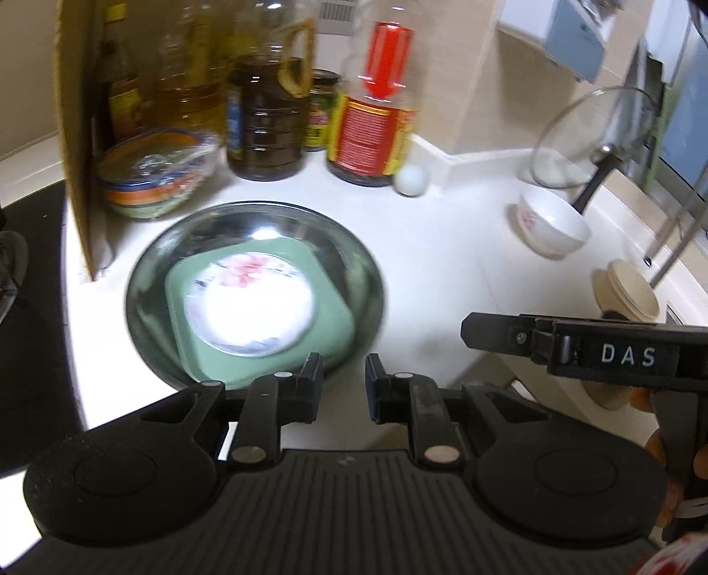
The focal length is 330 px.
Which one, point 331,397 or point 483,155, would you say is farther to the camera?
point 483,155

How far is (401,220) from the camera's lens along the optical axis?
399 millimetres

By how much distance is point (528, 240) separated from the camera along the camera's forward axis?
41.6 centimetres

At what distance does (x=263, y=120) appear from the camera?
1.160 feet

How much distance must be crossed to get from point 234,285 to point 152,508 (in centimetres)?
24.2

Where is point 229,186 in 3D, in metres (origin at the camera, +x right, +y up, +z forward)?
(-0.149, 0.121, 0.393)

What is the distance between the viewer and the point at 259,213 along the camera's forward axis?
0.314 meters

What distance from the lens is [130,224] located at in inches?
12.45

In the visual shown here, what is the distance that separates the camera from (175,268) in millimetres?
268

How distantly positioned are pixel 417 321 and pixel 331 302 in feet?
0.272

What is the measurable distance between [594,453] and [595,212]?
79.5cm

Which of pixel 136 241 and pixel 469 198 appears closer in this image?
pixel 136 241

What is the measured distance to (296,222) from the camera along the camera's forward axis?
316mm

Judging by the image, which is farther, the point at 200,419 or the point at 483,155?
the point at 483,155

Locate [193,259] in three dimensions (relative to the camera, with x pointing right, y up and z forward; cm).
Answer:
(-14.0, 2.0, 28.0)

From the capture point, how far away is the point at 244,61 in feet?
0.990

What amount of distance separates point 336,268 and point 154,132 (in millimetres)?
303

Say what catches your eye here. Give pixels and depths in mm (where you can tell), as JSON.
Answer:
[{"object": "white flowered plate", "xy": [252, 310], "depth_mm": 261}, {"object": "wrapped colourful bowl", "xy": [155, 177], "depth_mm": 271}, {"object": "shiny steel dish", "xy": [144, 283], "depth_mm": 234}, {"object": "upright wooden board", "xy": [75, 133]}, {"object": "glass lid", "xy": [593, 133]}, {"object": "green square plate", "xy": [326, 320], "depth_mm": 272}]
